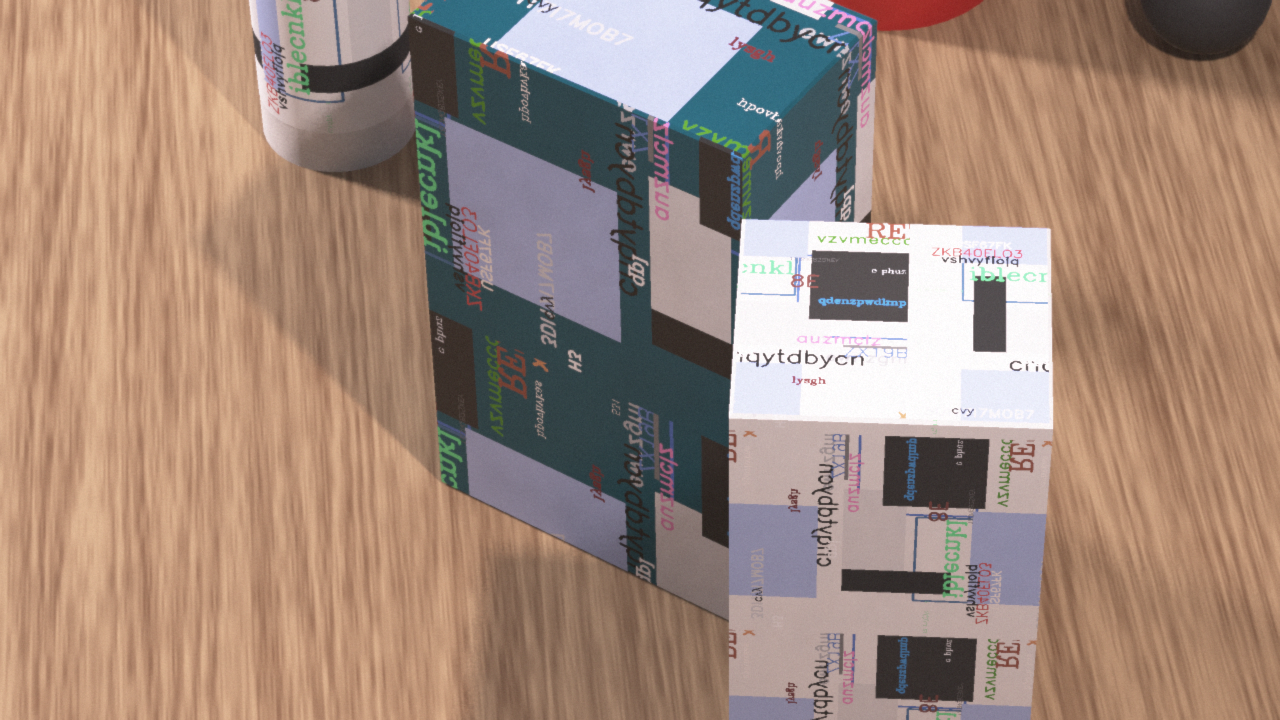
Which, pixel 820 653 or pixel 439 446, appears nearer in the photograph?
pixel 820 653

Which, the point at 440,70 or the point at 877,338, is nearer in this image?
the point at 877,338

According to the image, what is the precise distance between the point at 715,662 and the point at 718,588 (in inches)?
0.76

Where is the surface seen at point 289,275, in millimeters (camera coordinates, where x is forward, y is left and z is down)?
(1147, 100, -24)

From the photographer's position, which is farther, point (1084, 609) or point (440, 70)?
point (1084, 609)

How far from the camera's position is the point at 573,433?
1.038 m

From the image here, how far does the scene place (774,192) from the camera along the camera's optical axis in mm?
957

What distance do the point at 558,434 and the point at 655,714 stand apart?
0.252ft

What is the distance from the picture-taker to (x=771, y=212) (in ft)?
3.149

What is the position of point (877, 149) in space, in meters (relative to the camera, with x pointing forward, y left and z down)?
(1.181, -0.070, -0.062)

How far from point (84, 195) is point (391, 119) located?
0.092m

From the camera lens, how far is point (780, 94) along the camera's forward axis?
3.113 feet

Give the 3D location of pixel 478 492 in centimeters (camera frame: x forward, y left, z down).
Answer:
(107.9, 4.3, 3.6)

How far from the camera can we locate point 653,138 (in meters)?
0.948

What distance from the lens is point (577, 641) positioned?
104.5 cm

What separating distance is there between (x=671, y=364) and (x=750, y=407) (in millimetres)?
164

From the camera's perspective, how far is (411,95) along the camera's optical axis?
1.180 meters

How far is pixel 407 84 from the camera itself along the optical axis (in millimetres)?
1174

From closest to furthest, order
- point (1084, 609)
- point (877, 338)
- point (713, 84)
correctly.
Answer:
point (877, 338), point (713, 84), point (1084, 609)

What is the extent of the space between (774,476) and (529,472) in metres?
0.224

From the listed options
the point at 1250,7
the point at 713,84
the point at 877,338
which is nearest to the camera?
the point at 877,338

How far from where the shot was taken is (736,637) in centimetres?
87.9

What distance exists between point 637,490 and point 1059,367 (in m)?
0.144
